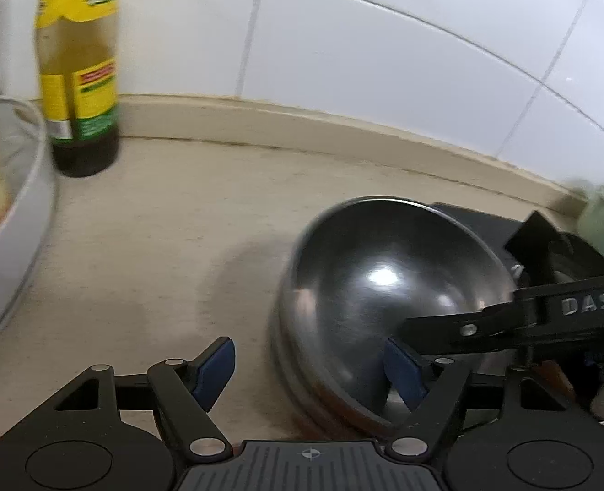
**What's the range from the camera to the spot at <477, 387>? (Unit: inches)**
Approximately 3.2 in

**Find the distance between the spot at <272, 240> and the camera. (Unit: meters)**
Approximately 0.258 m

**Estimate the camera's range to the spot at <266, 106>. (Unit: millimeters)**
Approximately 313 mm

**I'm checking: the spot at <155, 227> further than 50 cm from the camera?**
No

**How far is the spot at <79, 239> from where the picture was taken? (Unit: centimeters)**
Approximately 21.4 cm

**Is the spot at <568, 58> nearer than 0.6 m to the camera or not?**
Yes

